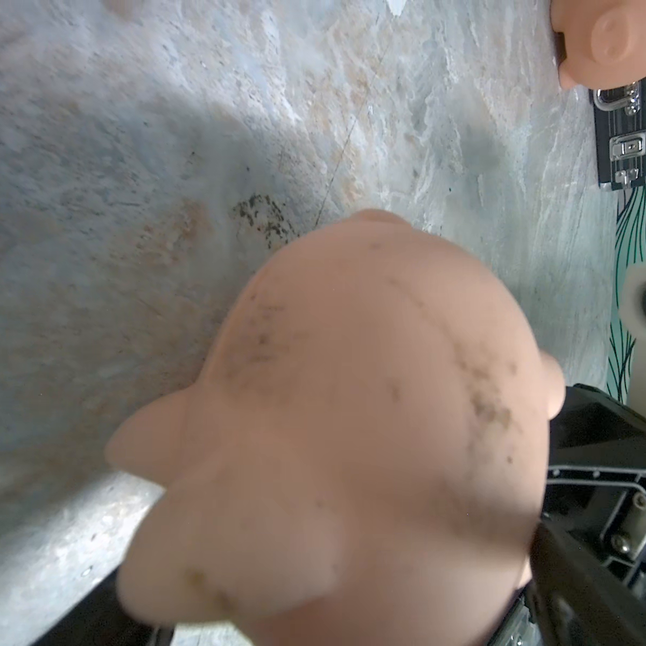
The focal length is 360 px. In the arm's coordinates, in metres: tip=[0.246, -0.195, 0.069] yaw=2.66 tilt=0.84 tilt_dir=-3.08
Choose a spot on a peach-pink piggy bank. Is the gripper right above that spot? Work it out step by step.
Peach-pink piggy bank: at (623, 36)
Going straight down, the gripper lands at: (239, 460)
Gap right in the image ~ 0.312 m
Gap up in the image ~ 0.258 m
Image right, in the arm's axes = (cos(yaw), sin(yaw)) = (cos(2.66), sin(2.66)) = (-0.886, 0.463)
Image up, in the arm's axes = (-sin(yaw), cos(yaw)) = (-0.463, -0.886)
Move = gap right * image right + gap up * image up = 0.312 * (-0.886, 0.463) + 0.258 * (-0.463, -0.886) = (-0.396, -0.084) m
Goal = tip + move = (0.246, -0.195) + (-0.396, -0.084) = (-0.150, -0.279) m
Distance to move = sqrt((-0.396)**2 + (-0.084)**2) = 0.405 m
Lined up (within 0.02 m)? 0.405 >= 0.02, so no
